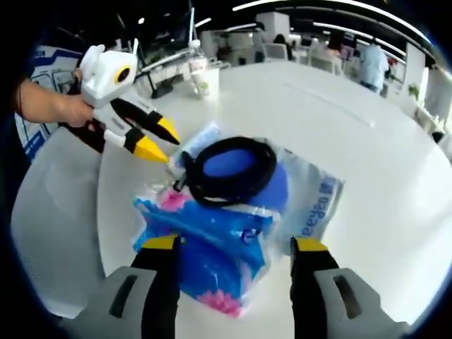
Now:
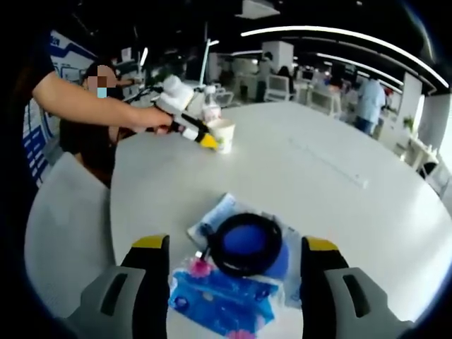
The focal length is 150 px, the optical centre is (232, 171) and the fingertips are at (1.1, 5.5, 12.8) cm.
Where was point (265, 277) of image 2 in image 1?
[255, 207]
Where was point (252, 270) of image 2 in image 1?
[236, 196]
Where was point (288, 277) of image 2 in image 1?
[288, 211]
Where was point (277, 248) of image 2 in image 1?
[271, 170]
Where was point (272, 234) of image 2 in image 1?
[264, 156]
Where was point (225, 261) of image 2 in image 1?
[205, 195]
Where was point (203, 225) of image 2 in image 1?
[181, 155]
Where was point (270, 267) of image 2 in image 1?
[261, 193]
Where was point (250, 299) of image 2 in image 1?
[234, 238]
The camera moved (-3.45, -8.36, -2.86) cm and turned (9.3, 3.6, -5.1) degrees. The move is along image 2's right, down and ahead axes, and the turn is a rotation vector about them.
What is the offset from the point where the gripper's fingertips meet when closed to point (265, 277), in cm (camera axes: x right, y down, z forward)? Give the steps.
Same point in image 1: (255, 207)
Lens distortion: too large to triangulate
Depth ~ 16.1 cm
Right of the camera ~ 4.3 cm
Down from the camera ~ 14.2 cm
From the fingertips = (right, down, depth) - fingertips = (4.3, 14.2, 16.1) - (1.1, 5.5, 12.8) = (3.2, 8.7, 3.3) cm
Would closing now pinch that exact spot? no
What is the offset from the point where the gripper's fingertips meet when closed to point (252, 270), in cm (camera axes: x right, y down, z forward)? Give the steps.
Same point in image 1: (236, 196)
Lens distortion: too large to triangulate
Depth ~ 16.7 cm
Right of the camera ~ 2.6 cm
Down from the camera ~ 13.1 cm
From the fingertips = (right, down, depth) - fingertips = (2.6, 13.1, 16.7) - (1.1, 5.5, 12.8) = (1.5, 7.6, 3.9) cm
Would closing now pinch that exact spot? no
